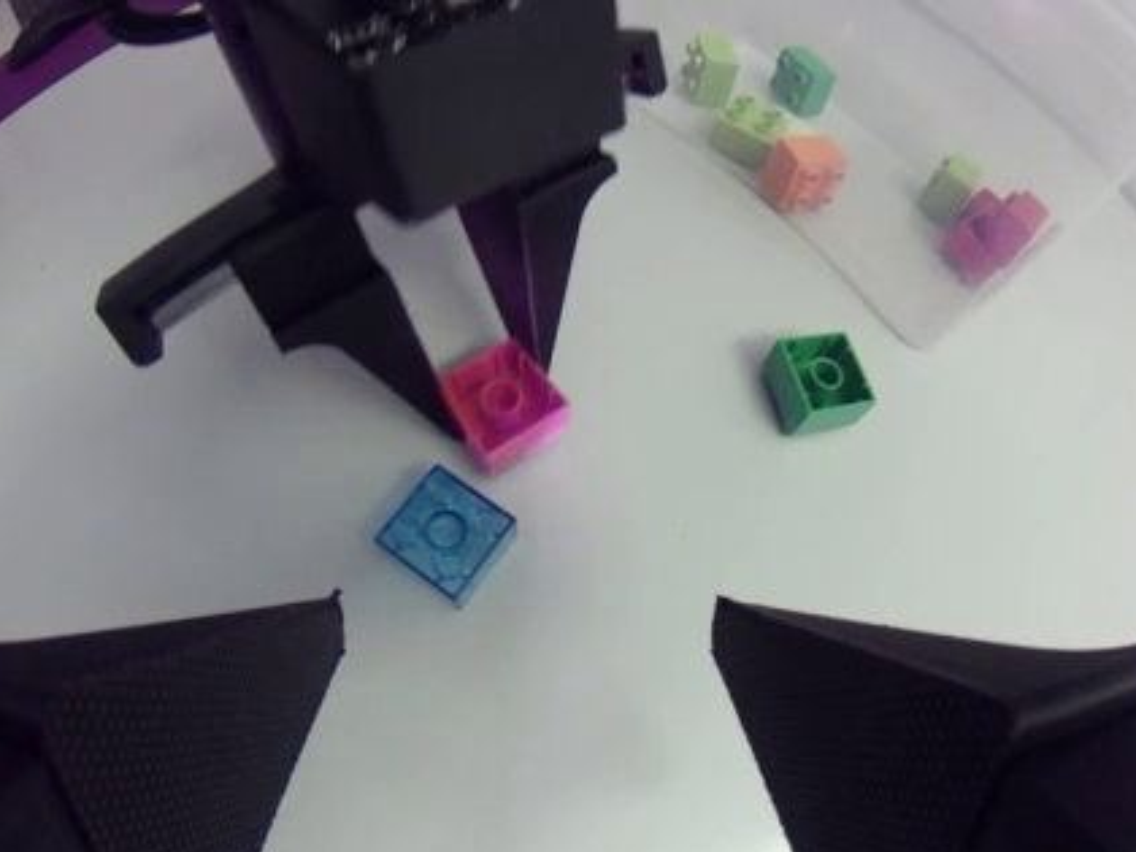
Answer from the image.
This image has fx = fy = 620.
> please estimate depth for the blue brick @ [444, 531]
About 18.3 cm.
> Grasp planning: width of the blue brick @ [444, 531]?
Approximately 3.4 cm.
